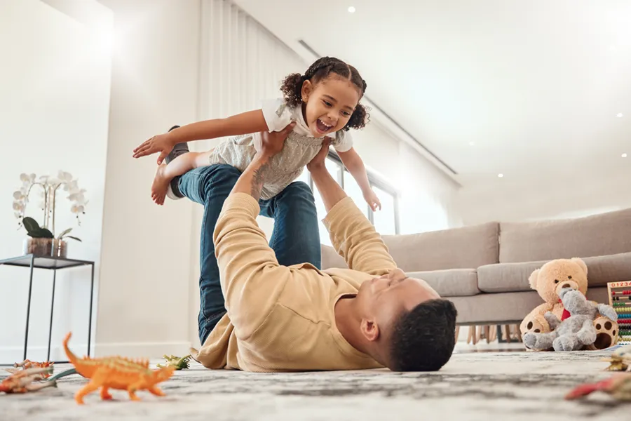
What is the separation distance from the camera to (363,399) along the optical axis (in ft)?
1.95

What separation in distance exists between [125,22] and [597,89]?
498 cm

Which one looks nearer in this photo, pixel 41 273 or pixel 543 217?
pixel 41 273

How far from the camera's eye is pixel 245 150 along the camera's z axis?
5.62ft

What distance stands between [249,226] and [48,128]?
2.59m

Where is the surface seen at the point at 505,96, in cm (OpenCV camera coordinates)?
(215, -129, 580)

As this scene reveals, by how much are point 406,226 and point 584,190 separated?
3496mm

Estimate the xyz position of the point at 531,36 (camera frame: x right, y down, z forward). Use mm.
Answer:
(1969, -1585, 4684)

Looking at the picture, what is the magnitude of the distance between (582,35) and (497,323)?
9.89 feet

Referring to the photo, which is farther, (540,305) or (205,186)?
(540,305)

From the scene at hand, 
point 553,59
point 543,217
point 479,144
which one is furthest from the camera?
point 543,217

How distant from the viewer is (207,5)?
387 cm

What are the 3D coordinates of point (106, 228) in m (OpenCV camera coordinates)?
(-1.17, 0.10, 2.88)

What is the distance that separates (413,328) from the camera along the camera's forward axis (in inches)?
34.4

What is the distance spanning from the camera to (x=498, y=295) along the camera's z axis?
331cm

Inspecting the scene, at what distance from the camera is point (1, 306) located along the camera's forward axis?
291 centimetres

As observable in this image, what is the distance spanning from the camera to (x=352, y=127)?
1.89 meters

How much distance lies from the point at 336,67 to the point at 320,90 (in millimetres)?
99

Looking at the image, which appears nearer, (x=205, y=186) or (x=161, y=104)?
(x=205, y=186)

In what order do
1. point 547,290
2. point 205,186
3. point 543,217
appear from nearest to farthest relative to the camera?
point 205,186, point 547,290, point 543,217

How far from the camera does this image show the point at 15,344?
2.86 meters

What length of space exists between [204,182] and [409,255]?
2.80m

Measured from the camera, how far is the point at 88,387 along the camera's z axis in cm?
60
